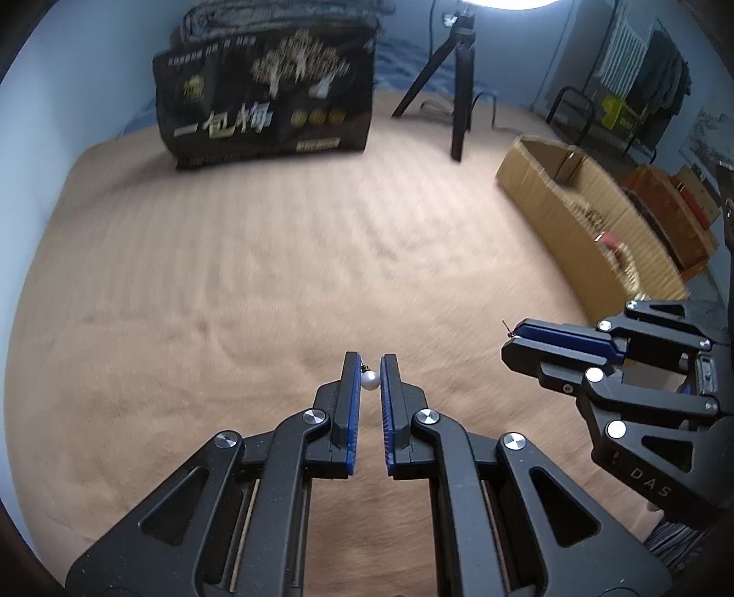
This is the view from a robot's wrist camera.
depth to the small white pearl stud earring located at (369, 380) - 11.9 centimetres
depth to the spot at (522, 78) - 134.4 centimetres
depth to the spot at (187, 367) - 15.4 centimetres
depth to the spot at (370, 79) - 23.2 centimetres
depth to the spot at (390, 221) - 24.0 centimetres
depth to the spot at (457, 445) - 6.7 centimetres
